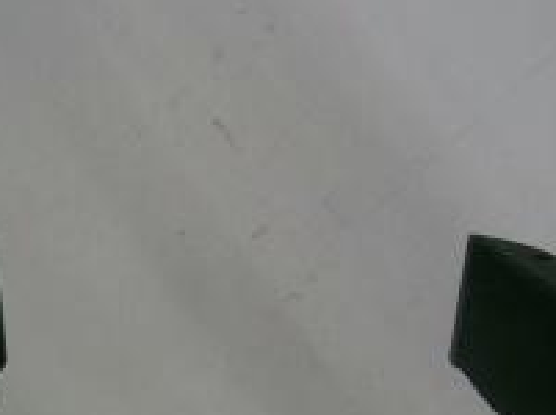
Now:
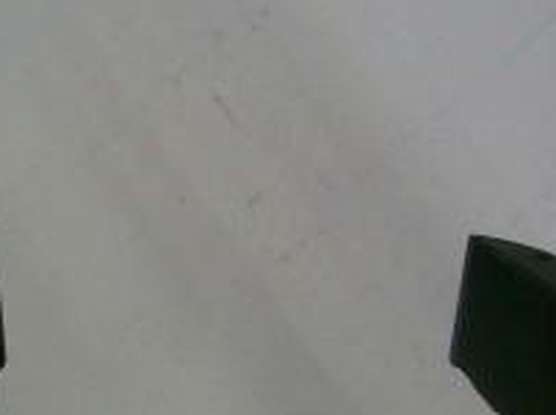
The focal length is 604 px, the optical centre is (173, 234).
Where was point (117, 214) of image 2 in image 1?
[112, 250]
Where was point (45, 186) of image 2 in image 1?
[34, 221]
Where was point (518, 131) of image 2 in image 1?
[546, 152]
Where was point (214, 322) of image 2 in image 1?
[218, 365]
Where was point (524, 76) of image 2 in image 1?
[551, 92]
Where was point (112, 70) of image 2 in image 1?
[103, 94]
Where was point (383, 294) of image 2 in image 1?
[400, 332]
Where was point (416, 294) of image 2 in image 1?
[436, 332]
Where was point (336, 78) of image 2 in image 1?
[346, 98]
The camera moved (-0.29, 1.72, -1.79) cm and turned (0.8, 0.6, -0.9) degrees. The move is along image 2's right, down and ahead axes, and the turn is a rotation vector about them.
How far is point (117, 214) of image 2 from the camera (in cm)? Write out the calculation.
Same point in image 1: (112, 250)
Lens distortion: small
Corrected for the turn = (112, 250) rotated by (-0.8, -0.6, 0.9) degrees = (105, 257)
Disparity in y = 257 - 214 = 43 px
Pixels from centre = 257 - 234 = 23 px
Depth = (focal length · move down - pixels from centre · move ahead) / disparity = (604 · 1.72 - 23 · (-1.79)) / 43 = (1038.88 - (-41.17)) / 43 = 1080.05 / 43 = 25.1 cm
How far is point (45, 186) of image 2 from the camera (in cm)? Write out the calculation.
Same point in image 1: (34, 221)
Lens distortion: small
Corrected for the turn = (34, 221) rotated by (-0.8, -0.6, 0.9) degrees = (28, 227)
Disparity in y = 227 - 186 = 41 px
Pixels from centre = 227 - 234 = -7 px
Depth = (focal length · move down - pixels from centre · move ahead) / disparity = (604 · 1.72 - (-7) · (-1.79)) / 41 = (1038.88 - 12.53) / 41 = 1026.35 / 41 = 25.0 cm
